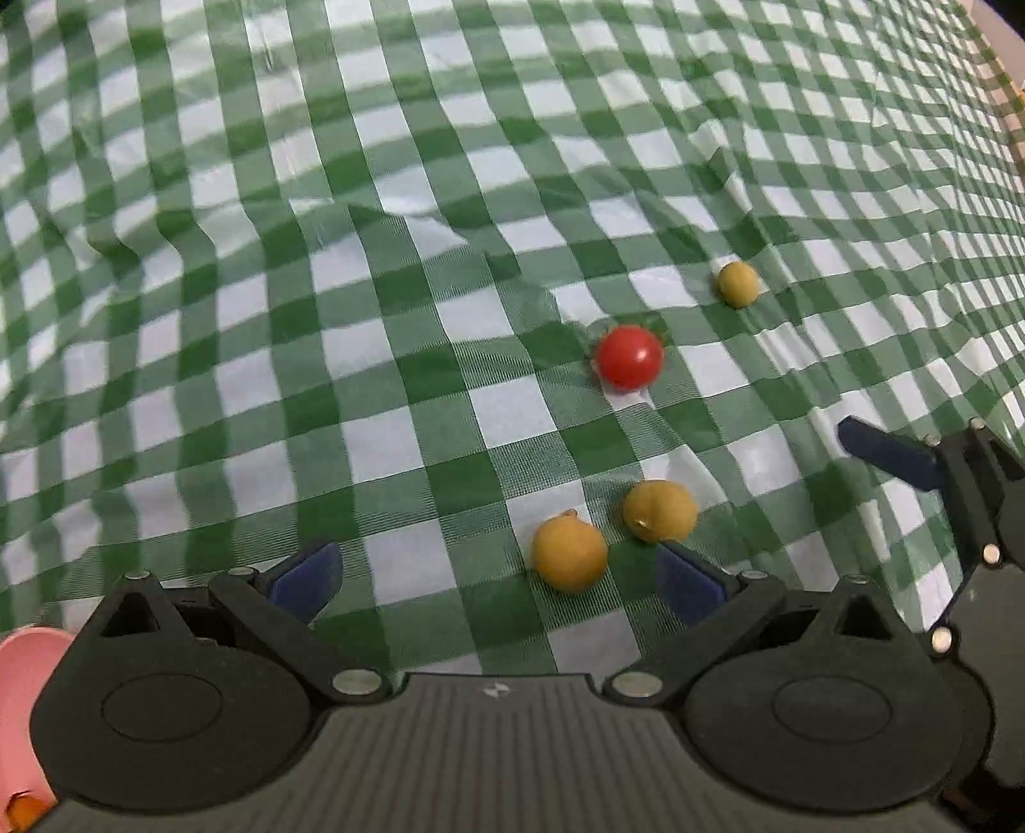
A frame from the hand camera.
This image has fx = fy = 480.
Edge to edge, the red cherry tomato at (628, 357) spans 3cm.
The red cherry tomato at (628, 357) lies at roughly 21cm from the camera.
